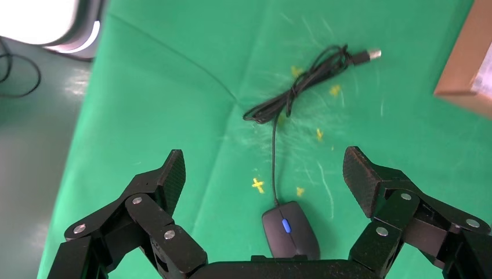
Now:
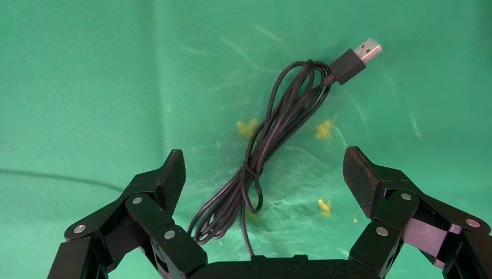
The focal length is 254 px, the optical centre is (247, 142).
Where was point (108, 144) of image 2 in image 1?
[222, 56]
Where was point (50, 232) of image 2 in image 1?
[171, 91]
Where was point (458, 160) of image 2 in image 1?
[392, 143]
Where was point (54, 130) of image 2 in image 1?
[198, 37]
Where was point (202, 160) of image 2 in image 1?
[265, 86]
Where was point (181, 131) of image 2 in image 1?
[261, 65]
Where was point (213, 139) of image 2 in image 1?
[275, 77]
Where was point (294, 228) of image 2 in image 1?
[297, 144]
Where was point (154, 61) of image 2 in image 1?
[262, 23]
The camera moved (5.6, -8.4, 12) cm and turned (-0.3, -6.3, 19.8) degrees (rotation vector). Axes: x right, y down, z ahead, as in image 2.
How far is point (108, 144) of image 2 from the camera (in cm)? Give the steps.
Match in image 1: (222, 56)
Lens distortion: small
Corrected for the turn = (222, 56) rotated by (0.3, 6.3, -19.8) degrees = (222, 64)
Disparity in x = 222 - 108 = 114 px
Pixels from centre = 222 - 247 = -25 px
Depth = (focal length * move right - pixels from centre * move ahead) / disparity = (254 * 5.6 - (-25) * 12) / 114 = (1422.4 - (-300)) / 114 = 1722.4 / 114 = 15.1 cm
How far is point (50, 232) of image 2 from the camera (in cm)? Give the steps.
Match in image 1: (171, 91)
Lens distortion: small
Corrected for the turn = (171, 91) rotated by (0.3, 6.3, -19.8) degrees = (188, 114)
Disparity in x = 188 - 50 = 138 px
Pixels from centre = 188 - 247 = -59 px
Depth = (focal length * move right - pixels from centre * move ahead) / disparity = (254 * 5.6 - (-59) * 12) / 138 = (1422.4 - (-708)) / 138 = 2130.4 / 138 = 15.4 cm
